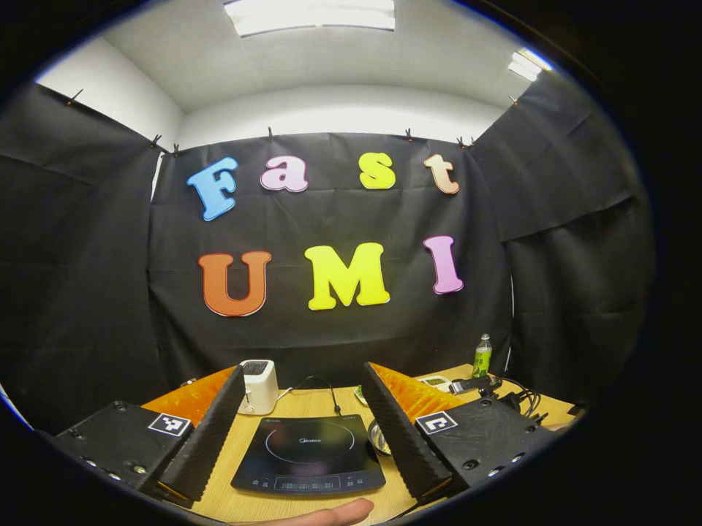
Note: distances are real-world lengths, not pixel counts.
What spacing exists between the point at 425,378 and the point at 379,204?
3.039ft

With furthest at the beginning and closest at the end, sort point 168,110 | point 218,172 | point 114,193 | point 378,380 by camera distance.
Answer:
point 168,110 → point 218,172 → point 114,193 → point 378,380

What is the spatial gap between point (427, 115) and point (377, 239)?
178.3 cm

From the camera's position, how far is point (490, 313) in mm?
1033

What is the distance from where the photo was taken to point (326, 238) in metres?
1.026

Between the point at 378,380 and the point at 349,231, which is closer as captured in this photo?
the point at 378,380

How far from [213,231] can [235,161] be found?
0.495 meters

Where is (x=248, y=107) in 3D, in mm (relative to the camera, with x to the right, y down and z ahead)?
(-1025, -2009, 1868)

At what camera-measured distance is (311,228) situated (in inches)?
40.43

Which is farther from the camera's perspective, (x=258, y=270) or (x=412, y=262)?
(x=412, y=262)

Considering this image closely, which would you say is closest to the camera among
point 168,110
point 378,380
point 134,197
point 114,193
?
point 378,380

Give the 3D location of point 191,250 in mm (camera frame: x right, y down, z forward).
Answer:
(-697, -68, 860)

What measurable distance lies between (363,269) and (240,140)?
43.54 inches

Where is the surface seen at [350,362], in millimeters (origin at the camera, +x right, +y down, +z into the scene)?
(14, 476, 908)

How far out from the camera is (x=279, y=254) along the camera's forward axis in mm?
965

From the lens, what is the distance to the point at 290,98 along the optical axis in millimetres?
1919

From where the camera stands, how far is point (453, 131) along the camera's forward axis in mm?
1662

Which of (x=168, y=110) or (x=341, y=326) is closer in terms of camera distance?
(x=341, y=326)

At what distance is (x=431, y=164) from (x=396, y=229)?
59.1 centimetres

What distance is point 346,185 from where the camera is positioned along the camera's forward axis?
112.4cm

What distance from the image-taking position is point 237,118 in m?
1.803

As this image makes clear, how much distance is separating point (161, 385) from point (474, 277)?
1575 millimetres

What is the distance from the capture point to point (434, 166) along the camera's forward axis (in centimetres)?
126.7
